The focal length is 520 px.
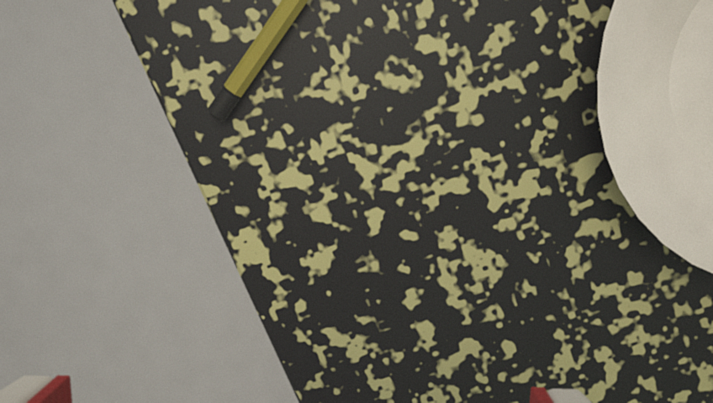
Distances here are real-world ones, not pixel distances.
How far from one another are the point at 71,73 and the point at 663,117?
1097 mm

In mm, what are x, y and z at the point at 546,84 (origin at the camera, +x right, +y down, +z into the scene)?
(74, -46, 206)

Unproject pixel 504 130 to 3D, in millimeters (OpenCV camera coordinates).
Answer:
(59, -28, 210)

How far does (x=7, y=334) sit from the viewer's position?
3.780 feet

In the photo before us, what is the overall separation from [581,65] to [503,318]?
0.109m

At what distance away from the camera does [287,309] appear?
22.7cm

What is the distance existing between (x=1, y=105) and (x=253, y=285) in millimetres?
1082

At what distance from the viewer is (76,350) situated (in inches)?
45.63

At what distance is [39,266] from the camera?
1118mm

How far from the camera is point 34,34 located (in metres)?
1.018

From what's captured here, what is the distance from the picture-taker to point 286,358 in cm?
23.2

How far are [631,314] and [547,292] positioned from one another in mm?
38

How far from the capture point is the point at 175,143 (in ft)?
3.480

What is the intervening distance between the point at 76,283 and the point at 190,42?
3.584 ft

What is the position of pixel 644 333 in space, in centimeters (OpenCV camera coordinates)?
(12.5, 5.8, 22.8)

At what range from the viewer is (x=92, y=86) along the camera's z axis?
1038 mm

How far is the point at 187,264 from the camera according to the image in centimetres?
111.5

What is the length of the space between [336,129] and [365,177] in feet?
0.074
